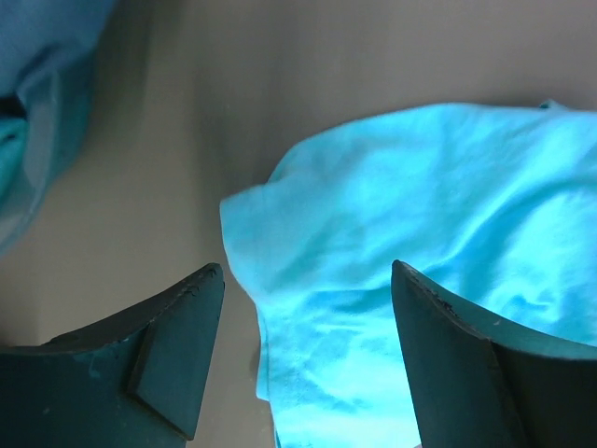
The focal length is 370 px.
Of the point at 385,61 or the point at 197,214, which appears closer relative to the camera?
the point at 385,61

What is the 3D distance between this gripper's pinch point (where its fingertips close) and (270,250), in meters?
0.039

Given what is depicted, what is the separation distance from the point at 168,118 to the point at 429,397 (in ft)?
0.563

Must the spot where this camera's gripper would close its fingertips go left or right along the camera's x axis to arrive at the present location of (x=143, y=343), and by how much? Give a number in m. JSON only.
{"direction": "left", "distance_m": 0.036}

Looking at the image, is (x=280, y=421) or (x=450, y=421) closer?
(x=450, y=421)

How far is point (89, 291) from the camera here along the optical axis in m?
0.213

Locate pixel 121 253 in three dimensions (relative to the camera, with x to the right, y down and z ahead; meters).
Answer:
(-0.104, 0.016, 0.207)

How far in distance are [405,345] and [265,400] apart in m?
0.135

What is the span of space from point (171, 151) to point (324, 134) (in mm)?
81

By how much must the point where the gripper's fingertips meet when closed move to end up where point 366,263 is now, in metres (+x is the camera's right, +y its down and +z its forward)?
(0.031, 0.001, 0.038)

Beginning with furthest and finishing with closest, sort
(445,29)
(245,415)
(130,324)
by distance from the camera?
1. (245,415)
2. (445,29)
3. (130,324)

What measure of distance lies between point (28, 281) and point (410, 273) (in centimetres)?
21.8

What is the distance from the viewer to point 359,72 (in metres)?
0.180

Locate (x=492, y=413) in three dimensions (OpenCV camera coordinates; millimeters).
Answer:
(35, 35, 67)

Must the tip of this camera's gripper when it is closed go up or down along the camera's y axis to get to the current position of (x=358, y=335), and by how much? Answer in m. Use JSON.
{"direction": "down", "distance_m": 0.039}

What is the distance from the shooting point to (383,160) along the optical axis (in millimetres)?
183

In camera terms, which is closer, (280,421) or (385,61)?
(385,61)

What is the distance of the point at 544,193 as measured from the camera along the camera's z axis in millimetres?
165

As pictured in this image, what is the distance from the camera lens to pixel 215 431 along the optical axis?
23.4 cm

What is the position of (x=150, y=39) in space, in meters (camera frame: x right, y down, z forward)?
(-0.076, -0.092, 0.179)

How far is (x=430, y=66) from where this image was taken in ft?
0.587

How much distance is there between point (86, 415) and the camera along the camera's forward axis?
0.062 meters

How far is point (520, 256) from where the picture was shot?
17.2 cm

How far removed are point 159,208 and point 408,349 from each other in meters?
0.147

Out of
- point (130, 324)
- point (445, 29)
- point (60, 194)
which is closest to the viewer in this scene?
point (130, 324)

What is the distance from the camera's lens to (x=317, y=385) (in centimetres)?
20.2
